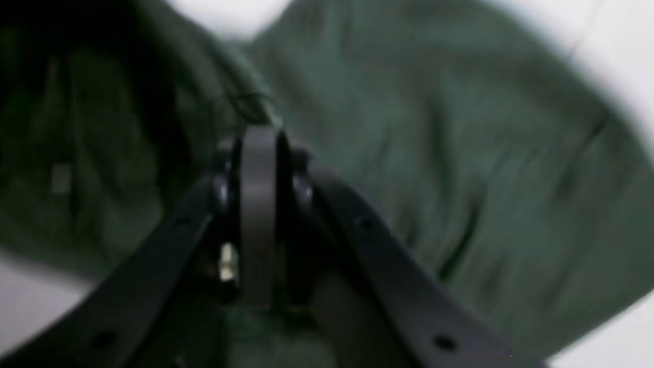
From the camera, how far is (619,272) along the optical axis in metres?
0.343

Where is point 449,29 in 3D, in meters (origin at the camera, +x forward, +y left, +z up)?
(0.330, -0.089, 0.115)

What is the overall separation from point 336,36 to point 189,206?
24.9 cm

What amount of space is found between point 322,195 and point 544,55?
318 mm

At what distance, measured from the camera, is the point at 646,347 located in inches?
13.64

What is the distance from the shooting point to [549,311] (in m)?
0.323

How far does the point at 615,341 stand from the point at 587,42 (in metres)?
0.230

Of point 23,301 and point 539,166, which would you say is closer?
point 23,301

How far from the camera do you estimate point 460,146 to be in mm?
315

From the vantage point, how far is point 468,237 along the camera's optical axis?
30.7cm

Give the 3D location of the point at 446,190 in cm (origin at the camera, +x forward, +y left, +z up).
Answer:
(30.7, -8.2, -0.4)

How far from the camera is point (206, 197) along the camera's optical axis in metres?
0.089

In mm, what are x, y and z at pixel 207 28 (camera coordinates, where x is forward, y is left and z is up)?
(281, 83, 107)

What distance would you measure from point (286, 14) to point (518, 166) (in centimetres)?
20.4

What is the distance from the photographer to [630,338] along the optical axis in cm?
34.4

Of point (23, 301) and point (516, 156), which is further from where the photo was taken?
point (516, 156)

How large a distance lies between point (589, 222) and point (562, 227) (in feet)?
0.079

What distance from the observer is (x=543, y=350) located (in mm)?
323

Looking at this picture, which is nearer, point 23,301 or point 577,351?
point 23,301

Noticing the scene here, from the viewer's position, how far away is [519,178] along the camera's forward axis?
32.8 centimetres

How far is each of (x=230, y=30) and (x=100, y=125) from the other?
110 millimetres
